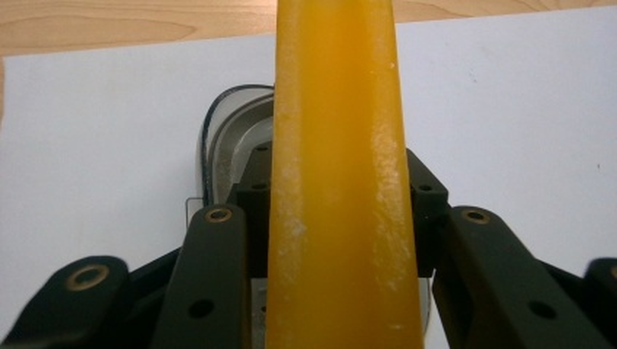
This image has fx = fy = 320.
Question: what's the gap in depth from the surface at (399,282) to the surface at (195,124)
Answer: 11.4cm

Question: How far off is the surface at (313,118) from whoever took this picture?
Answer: 7.9cm

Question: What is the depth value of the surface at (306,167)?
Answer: 7.6cm

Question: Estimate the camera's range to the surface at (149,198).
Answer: 16.7cm

